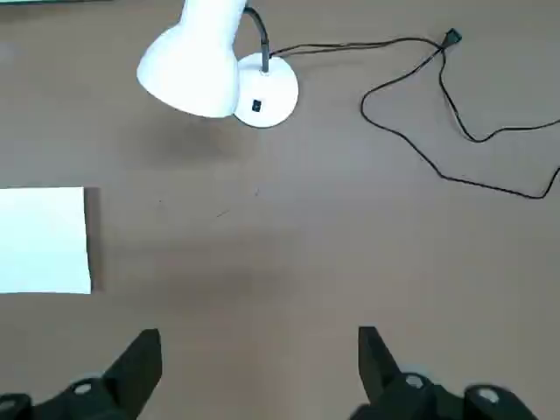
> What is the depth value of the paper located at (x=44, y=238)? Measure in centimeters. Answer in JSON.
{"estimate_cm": 67.4}
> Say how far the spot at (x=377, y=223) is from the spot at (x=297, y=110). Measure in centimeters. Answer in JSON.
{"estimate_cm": 27.1}
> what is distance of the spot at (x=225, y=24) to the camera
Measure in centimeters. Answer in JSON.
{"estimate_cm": 33.9}
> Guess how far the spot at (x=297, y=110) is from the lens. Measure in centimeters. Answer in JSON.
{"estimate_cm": 65.6}
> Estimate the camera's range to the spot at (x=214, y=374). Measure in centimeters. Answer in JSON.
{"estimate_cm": 69.0}
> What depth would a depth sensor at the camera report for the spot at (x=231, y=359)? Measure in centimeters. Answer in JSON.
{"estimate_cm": 68.8}
